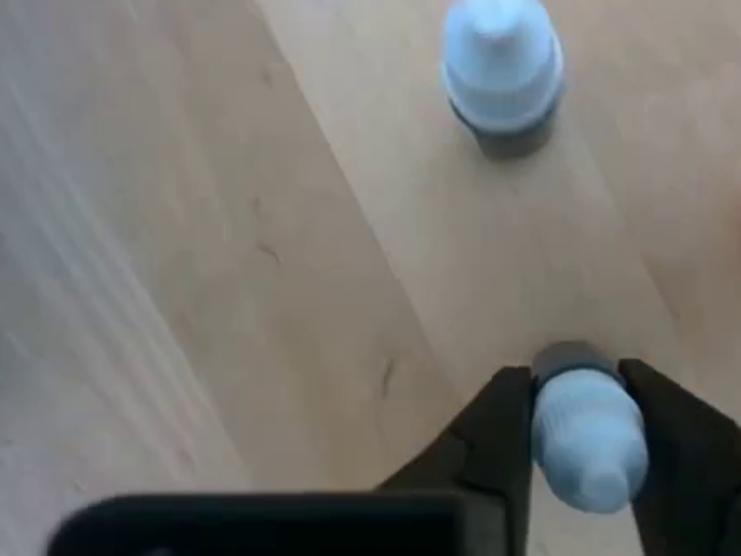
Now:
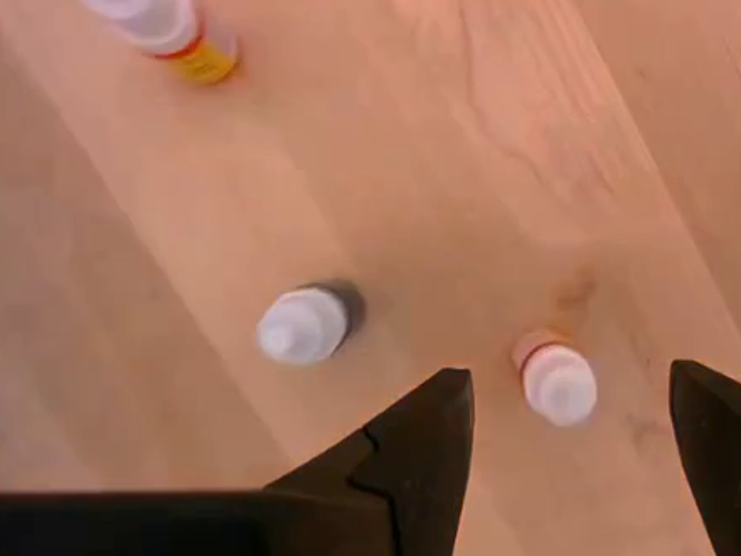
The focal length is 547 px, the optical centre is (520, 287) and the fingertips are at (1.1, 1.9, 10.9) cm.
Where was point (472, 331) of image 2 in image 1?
[713, 153]
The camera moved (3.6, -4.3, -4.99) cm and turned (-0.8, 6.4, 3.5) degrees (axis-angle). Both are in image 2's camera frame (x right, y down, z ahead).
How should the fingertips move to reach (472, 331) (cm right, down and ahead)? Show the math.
Same point in image 1: (713, 153)
Lens distortion: small
With the camera's turn undone = (713, 153) rotated by (0.8, -6.4, -3.5) degrees = (639, 140)
Parallax in y = 140 - 331 = -191 px
Pixels from centre = 140 - 287 = -147 px
Depth = (focal length * move down - pixels from centre * move ahead) / parallax = (547 * (-4.3) - (-147) * (-4.99)) / (-191) = (-2352.1 - 733.53) / (-191) = -3085.63 / (-191) = 16.2 cm
Right of the camera = (x - centre x) * depth / focal length = (472 - 520) * 16.2 / 547 = -1.4 cm
Down from the camera = (y - centre y) * depth / focal length = (331 - 287) * 16.2 / 547 = 1.3 cm
Offset = (right, down, depth) - fingertips = (-1.4, 1.3, 16.2) - (1.1, 1.9, 10.9) = (-2.5, -0.6, 5.3) cm
Between the fingers? no
